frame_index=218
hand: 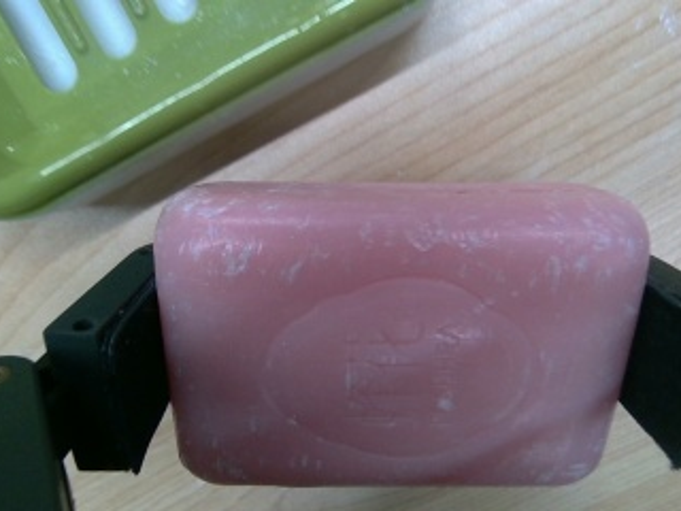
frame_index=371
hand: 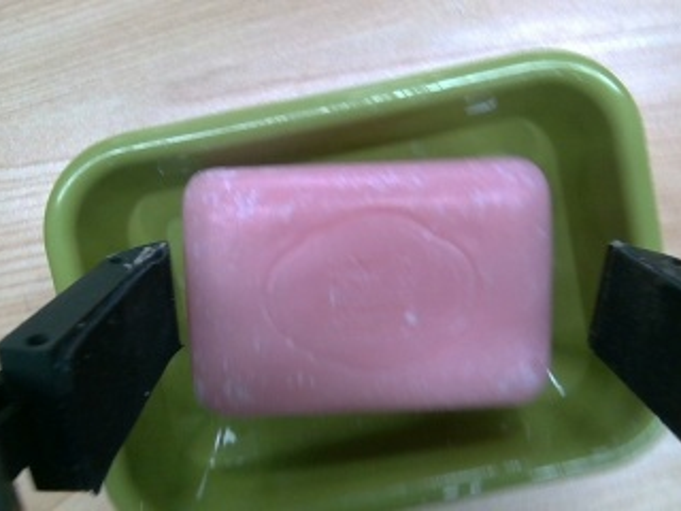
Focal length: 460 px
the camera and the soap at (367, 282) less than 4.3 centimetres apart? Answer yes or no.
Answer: no
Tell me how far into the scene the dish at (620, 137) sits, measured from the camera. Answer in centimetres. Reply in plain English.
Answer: It's 9.6 centimetres away.
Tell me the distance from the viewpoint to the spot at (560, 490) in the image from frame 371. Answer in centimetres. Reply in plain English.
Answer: Its depth is about 13.8 centimetres.
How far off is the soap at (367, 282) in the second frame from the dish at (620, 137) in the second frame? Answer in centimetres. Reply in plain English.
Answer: Best guess: 6.4 centimetres.
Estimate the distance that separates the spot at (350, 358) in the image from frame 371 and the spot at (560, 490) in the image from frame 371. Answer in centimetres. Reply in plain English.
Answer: Estimated: 10.1 centimetres.
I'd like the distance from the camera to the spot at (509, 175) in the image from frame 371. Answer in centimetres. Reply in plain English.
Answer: Roughly 7.8 centimetres.
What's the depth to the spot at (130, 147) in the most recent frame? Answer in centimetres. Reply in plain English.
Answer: It's 9.7 centimetres away.
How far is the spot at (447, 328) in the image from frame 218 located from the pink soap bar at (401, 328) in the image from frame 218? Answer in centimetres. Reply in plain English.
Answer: Just about 0.6 centimetres.
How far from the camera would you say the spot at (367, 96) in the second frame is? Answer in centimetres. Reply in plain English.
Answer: 9.5 centimetres or so.
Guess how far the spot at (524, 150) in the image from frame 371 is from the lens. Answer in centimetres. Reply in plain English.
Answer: It's about 12.0 centimetres away.
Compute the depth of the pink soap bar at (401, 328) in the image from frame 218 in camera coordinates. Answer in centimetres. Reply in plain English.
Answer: I'd say 6.3 centimetres.
